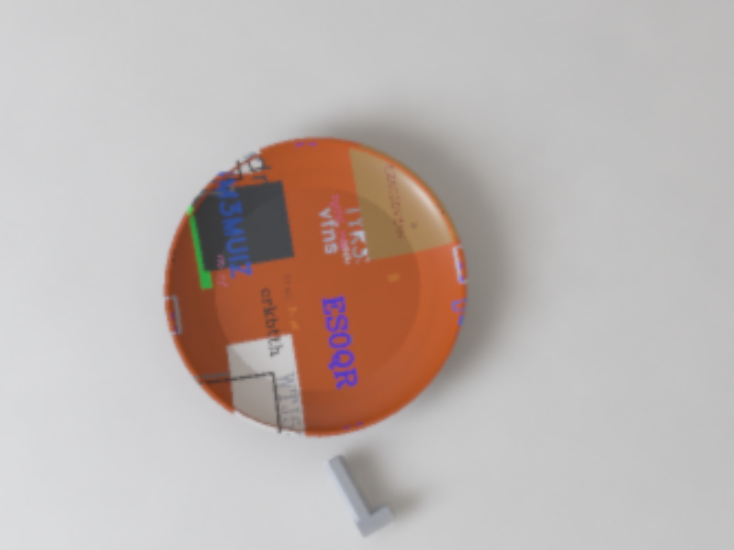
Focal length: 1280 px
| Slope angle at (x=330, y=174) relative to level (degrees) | 22 |
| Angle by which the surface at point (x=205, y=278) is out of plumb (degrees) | 70 |
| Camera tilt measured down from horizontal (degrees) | 80 |
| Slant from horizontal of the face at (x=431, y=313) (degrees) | 22 |
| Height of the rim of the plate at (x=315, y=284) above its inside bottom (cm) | 1.1 |
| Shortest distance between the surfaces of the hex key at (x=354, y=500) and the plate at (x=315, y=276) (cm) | 1.1 |
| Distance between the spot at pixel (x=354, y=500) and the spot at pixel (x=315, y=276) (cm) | 10.5 |
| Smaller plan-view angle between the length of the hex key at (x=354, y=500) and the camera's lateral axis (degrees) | 61 |
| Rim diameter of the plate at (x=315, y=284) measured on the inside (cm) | 13.6 |
